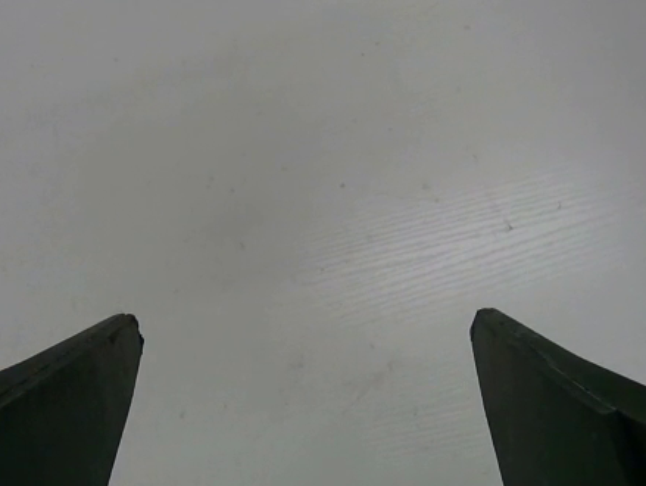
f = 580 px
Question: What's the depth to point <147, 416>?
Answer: Depth: 41.6 cm.

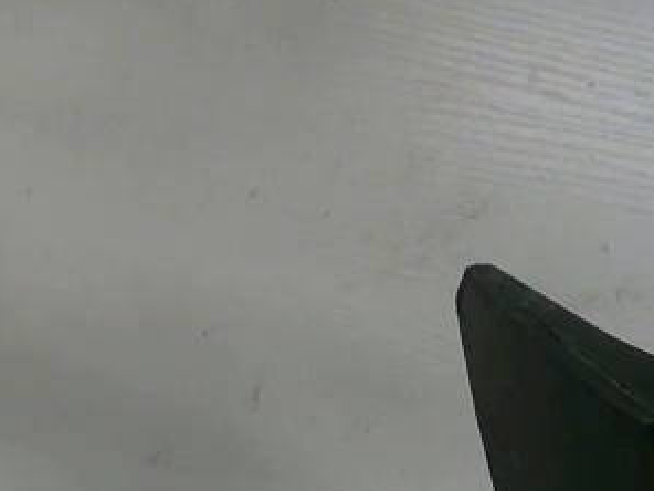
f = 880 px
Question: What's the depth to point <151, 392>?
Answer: Depth: 38.3 cm.

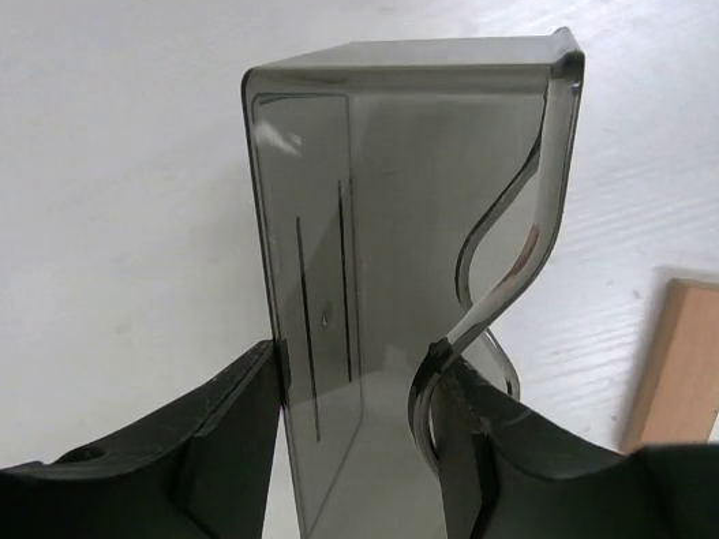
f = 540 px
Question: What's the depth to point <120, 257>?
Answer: Depth: 25.5 cm.

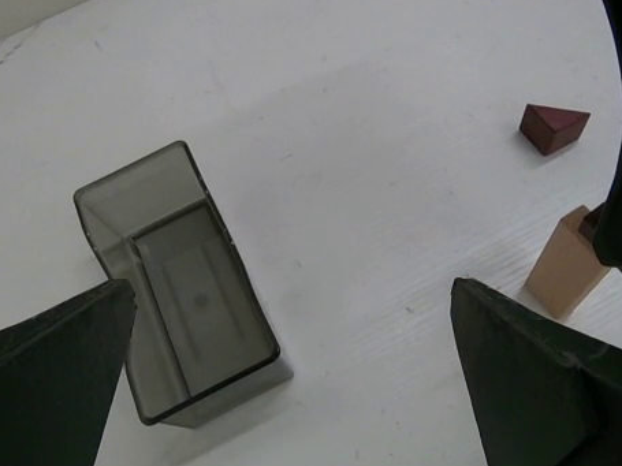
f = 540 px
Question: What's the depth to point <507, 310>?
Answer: Depth: 11.3 cm.

